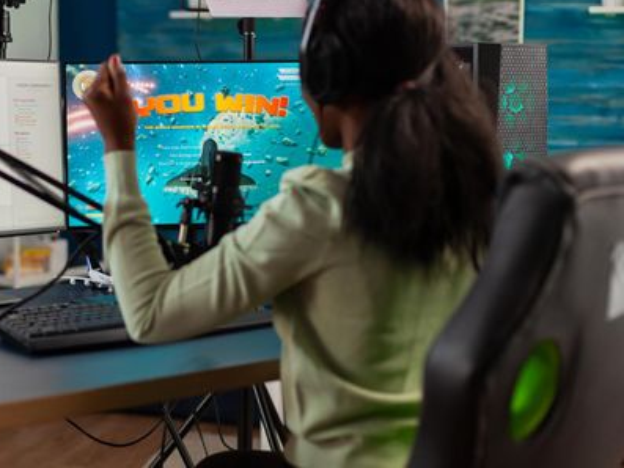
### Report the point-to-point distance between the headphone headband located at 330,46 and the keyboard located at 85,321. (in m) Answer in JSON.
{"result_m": 0.64}

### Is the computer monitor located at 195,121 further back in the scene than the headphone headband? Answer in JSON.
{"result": true}

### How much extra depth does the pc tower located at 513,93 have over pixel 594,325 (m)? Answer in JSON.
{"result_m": 1.24}

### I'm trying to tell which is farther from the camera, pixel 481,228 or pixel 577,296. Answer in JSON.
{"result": "pixel 481,228"}

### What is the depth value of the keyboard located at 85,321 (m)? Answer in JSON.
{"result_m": 2.66}

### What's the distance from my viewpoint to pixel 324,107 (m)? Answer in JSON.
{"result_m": 2.43}

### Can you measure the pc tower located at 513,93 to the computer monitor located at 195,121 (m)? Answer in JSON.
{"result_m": 0.65}

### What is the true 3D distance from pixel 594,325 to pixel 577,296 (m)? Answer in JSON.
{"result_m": 0.06}

